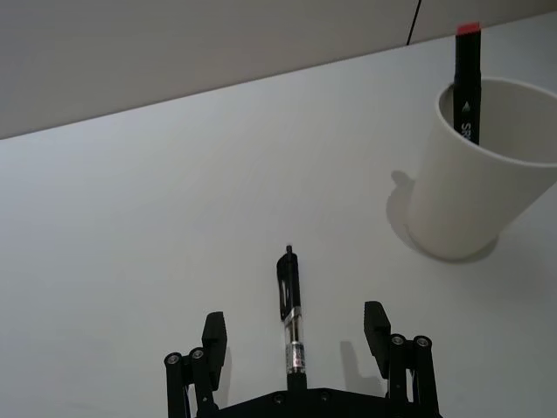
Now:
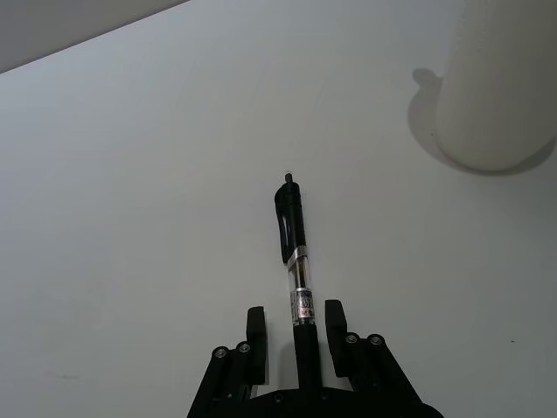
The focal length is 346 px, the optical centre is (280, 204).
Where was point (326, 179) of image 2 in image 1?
[318, 255]
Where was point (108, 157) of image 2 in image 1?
[131, 219]
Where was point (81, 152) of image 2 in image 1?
[107, 212]
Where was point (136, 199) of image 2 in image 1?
[154, 258]
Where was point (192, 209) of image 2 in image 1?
[203, 271]
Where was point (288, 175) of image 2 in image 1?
[289, 246]
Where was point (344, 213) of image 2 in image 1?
[332, 286]
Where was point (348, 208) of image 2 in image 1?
[335, 281]
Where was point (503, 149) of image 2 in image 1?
[459, 244]
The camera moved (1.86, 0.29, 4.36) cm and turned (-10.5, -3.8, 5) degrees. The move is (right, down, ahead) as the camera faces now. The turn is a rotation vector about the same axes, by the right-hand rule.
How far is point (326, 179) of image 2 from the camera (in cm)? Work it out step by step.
Match in image 1: (318, 255)
Lens distortion: small
Without the rotation = (318, 255) rotated by (10.5, 3.8, -5) degrees = (343, 187)
Disparity in x = 343 − 326 = 17 px
Pixels from centre = 343 − 280 = 63 px
Depth = (focal length × move right − pixels from centre × move ahead) ÷ disparity = (346 × 1.86 − 63 × 4.36) ÷ 17 = (643.56 − 274.68) ÷ 17 = 368.88 ÷ 17 = 21.7 cm
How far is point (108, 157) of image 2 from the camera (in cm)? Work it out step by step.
Match in image 1: (131, 219)
Lens distortion: small
Without the rotation = (131, 219) rotated by (10.5, 3.8, -5) degrees = (156, 168)
Disparity in x = 156 − 108 = 48 px
Pixels from centre = 156 − 280 = -124 px
Depth = (focal length × move right − pixels from centre × move ahead) ÷ disparity = (346 × 1.86 − (-124) × 4.36) ÷ 48 = (643.56 − (-540.64)) ÷ 48 = 1184.2 ÷ 48 = 24.7 cm
